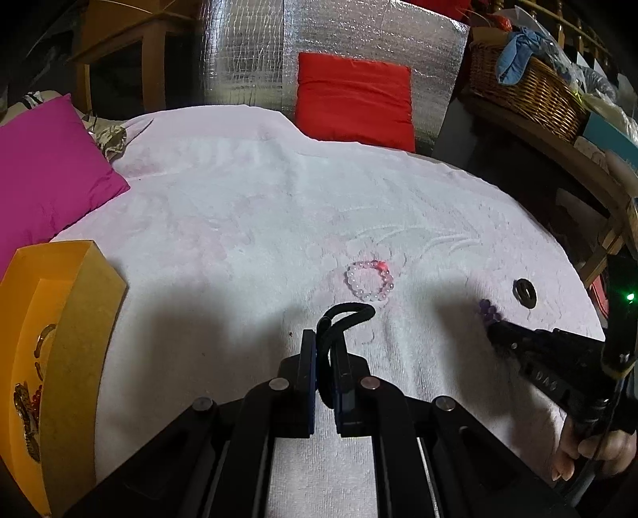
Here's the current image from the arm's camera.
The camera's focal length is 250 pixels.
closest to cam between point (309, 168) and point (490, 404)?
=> point (490, 404)
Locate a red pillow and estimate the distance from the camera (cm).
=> (355, 102), 62.3 cm
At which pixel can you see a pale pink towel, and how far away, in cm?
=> (247, 223), 27.0 cm
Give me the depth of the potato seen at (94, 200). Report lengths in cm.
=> Not in the image
